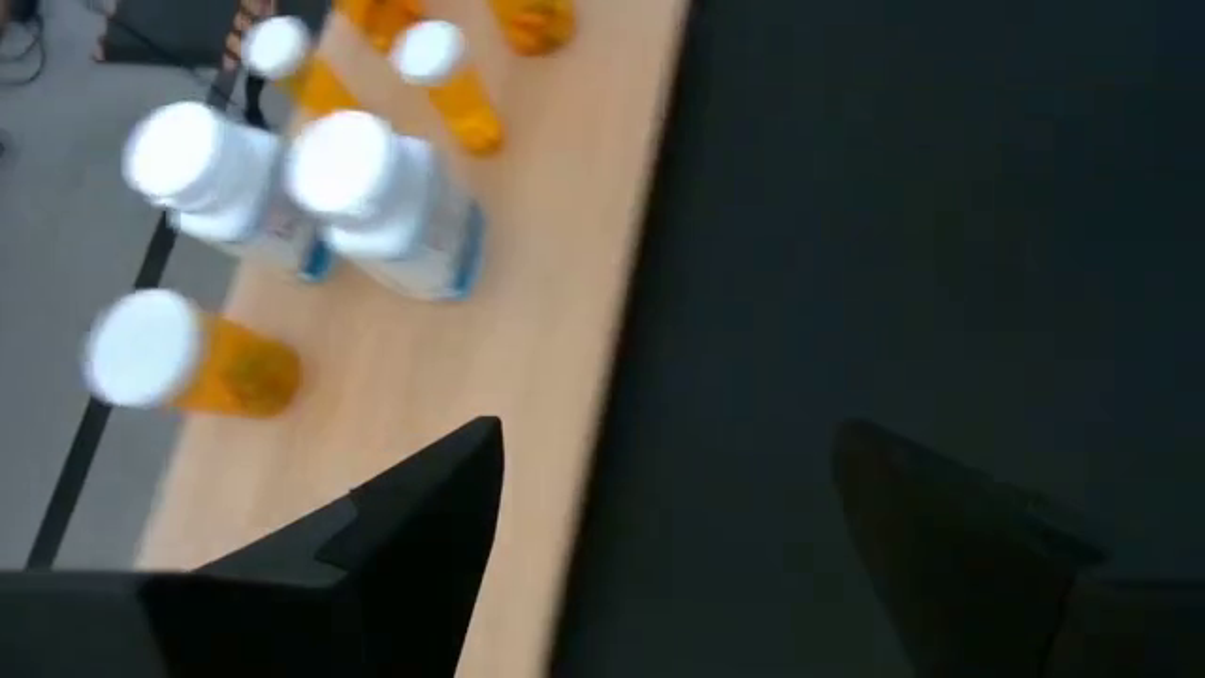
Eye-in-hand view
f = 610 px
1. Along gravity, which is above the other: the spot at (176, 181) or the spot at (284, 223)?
the spot at (176, 181)
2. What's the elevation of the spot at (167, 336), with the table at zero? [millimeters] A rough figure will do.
65mm
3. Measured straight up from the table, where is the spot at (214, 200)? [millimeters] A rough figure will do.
73mm
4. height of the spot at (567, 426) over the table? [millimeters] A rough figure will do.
0mm
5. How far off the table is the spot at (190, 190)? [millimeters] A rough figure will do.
80mm
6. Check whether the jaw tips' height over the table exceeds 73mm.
yes
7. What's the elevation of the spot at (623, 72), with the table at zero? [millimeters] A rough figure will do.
0mm
